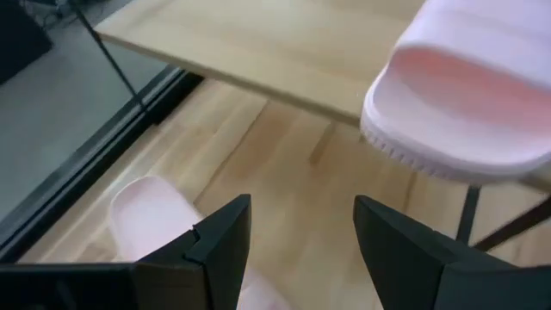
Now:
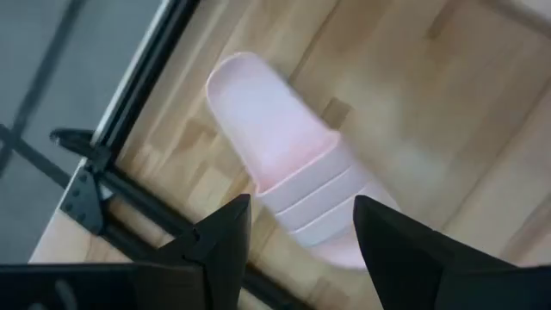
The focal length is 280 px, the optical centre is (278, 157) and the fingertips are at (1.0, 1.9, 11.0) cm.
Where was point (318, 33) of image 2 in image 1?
[223, 164]
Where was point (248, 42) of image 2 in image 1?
[163, 172]
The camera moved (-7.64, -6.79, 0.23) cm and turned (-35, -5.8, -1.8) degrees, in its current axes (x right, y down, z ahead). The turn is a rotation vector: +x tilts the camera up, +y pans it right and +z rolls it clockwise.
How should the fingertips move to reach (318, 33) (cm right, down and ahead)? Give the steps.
Same point in image 1: (223, 164)
Lens distortion: small
Corrected for the turn = (223, 164) rotated by (35, 5.8, 1.8) degrees = (248, -29)
Shift in x = 248 - 318 = -70 px
Pixels from centre = 248 - 278 = -30 px
Depth = (focal length × move right - pixels from centre × move ahead) / shift = (280 × (-7.64) - (-30) × 0.23) / (-70) = (-2139.2 - (-6.9)) / (-70) = -2132.3 / (-70) = 30.5 cm
Right of the camera ≈ 4.5 cm
Down from the camera ≈ -13.6 cm
From the fingertips = (right, down, depth) - fingertips = (4.5, -13.6, 30.5) - (1.0, 1.9, 11.0) = (3.5, -15.5, 19.5) cm
Is that point where the fingertips would close? no
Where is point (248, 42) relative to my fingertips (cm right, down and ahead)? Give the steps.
Same point in image 1: (163, 172)
Lens distortion: small
Corrected for the turn = (163, 172) rotated by (35, 5.8, 1.8) degrees = (181, -18)
Shift in x = 181 - 248 = -67 px
Pixels from centre = 181 - 278 = -97 px
Depth = (focal length × move right - pixels from centre × move ahead) / shift = (280 × (-7.64) - (-97) × 0.23) / (-67) = (-2139.2 - (-22.31)) / (-67) = -2116.89 / (-67) = 31.6 cm
Right of the camera = (x - centre x) × depth / focal length = (248 - 278) × 31.6 / 280 = -3.4 cm
Down from the camera = (y - centre y) × depth / focal length = (42 - 157) × 31.6 / 280 = -13.0 cm
From the fingertips = (right, down, depth) - fingertips = (-3.4, -13.0, 31.6) - (1.0, 1.9, 11.0) = (-4.4, -14.9, 20.6) cm
Is that point where the fingertips would close? no
